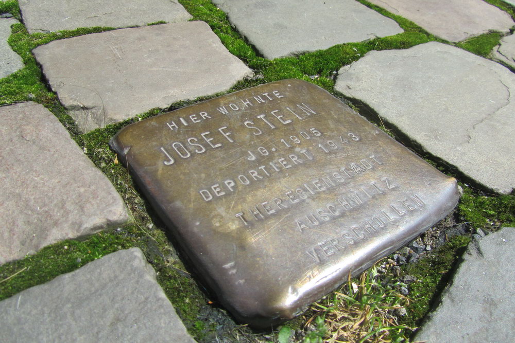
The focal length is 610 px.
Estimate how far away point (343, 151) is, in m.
0.24
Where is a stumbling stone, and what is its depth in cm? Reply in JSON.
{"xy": [282, 193], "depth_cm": 21.8}
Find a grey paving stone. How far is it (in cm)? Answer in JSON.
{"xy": [136, 71], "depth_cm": 28.0}
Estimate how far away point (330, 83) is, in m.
0.30
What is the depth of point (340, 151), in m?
0.24
